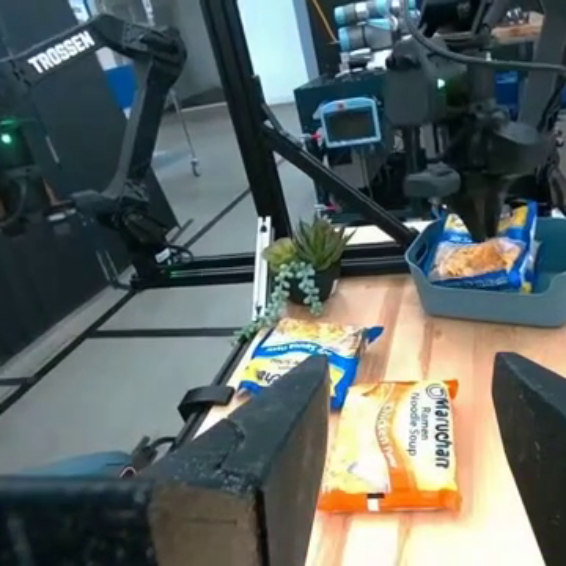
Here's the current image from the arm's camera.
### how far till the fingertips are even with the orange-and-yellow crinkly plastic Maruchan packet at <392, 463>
0.231 m

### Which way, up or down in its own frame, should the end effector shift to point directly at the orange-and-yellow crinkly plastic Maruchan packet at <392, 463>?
down

